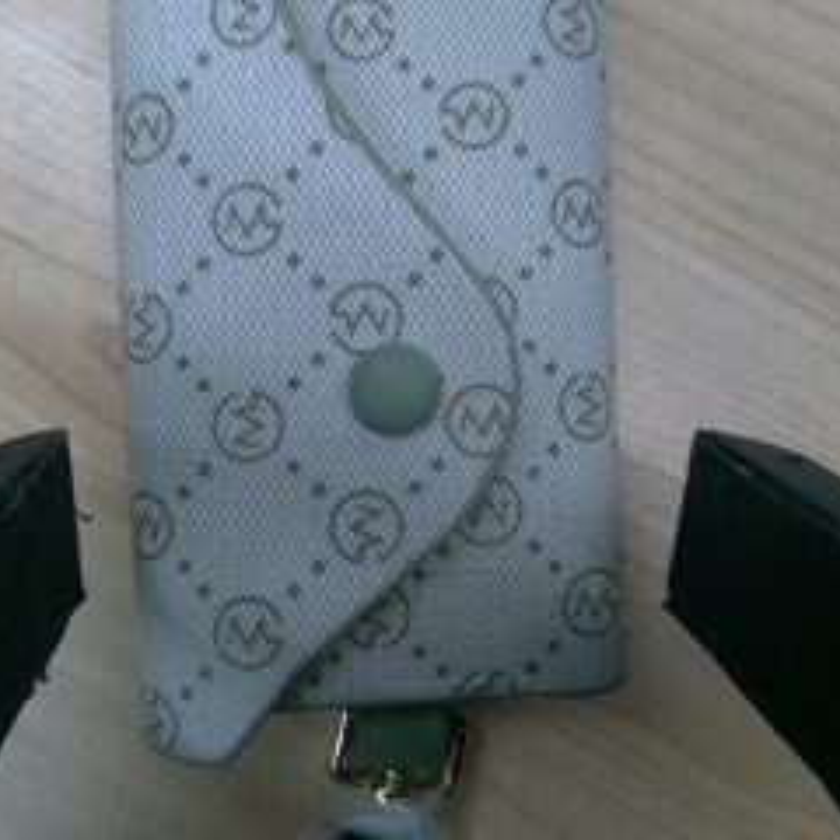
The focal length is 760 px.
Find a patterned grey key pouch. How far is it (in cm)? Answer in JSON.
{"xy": [369, 323], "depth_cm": 8.8}
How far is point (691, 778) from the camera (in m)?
0.115
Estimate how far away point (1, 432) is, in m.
0.114
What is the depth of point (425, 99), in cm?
9.3
